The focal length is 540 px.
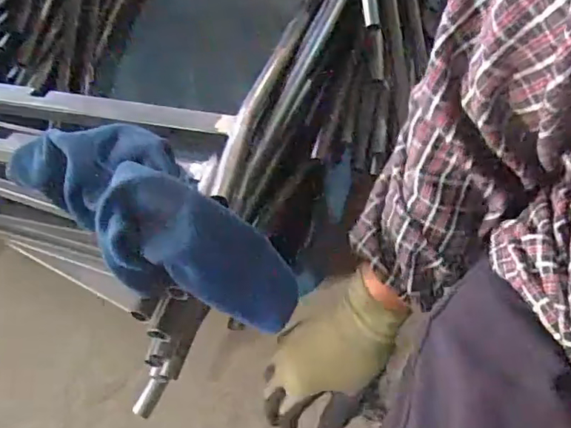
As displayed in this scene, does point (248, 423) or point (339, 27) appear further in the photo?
point (248, 423)

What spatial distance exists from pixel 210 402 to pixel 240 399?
42mm

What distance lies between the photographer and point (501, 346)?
0.320 metres

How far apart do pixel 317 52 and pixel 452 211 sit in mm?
315

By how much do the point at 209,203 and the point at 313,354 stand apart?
204 mm

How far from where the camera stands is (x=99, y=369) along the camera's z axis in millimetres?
766

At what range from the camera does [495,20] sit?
258 mm

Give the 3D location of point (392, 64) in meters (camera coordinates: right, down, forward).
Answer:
(0.139, -0.195, 0.715)

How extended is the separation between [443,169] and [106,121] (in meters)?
0.301

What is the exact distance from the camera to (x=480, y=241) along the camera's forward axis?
1.380 ft

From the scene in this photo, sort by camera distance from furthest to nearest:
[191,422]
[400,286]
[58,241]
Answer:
[191,422] > [58,241] > [400,286]

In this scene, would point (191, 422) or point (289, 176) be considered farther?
point (191, 422)

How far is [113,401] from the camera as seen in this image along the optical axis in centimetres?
74.8

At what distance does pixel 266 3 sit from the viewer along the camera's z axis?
39.72 inches

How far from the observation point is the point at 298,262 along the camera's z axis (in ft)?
2.176

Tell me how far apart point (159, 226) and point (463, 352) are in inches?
8.27

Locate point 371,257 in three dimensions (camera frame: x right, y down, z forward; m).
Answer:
(0.069, 0.035, 0.440)

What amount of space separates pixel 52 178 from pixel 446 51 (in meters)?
0.325

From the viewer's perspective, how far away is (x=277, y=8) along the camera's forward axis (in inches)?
39.97

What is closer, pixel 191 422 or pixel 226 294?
pixel 226 294

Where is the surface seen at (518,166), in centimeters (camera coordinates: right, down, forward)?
(14.5, -2.9, 34.6)

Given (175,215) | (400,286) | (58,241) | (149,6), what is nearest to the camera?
(175,215)

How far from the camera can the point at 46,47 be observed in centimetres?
81.7
